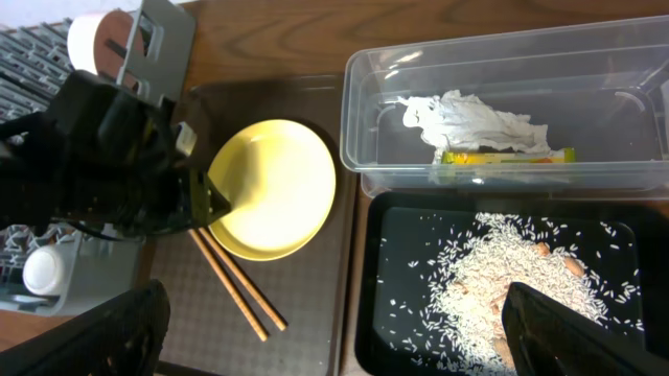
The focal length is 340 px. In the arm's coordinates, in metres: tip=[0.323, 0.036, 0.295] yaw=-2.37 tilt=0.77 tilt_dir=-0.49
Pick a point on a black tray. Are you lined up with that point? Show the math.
Black tray: at (395, 225)
Going straight down, the gripper lands at: (411, 296)
Error right in the picture ≈ -0.014 m
Error up in the picture ≈ 0.079 m
Picture right, in the arm's axes = (cos(yaw), sin(yaw)) = (cos(-2.37), sin(-2.37)) = (-0.717, -0.697)
Picture up, in the arm's axes = (-sin(yaw), cos(yaw)) = (0.697, -0.717)
Move = error right × picture right + error up × picture up = -0.014 × (-0.717, -0.697) + 0.079 × (0.697, -0.717) = (0.065, -0.047) m
Goal = tip + move = (0.323, 0.036) + (0.065, -0.047) = (0.388, -0.011) m
Length of the move = √(0.065² + (-0.047)²) = 0.080 m
Lined up (within 0.02 m)? 0.080 ≥ 0.02, so no
